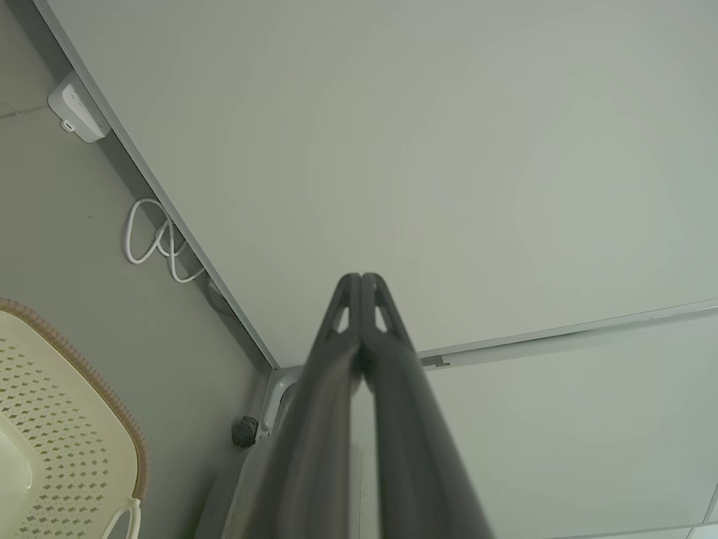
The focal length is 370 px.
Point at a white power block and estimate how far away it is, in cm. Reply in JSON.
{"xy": [74, 107], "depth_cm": 58.8}
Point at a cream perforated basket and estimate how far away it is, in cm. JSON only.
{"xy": [21, 459], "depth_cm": 41.5}
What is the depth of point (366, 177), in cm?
65.4
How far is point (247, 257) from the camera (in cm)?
75.8
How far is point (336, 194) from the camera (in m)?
0.672
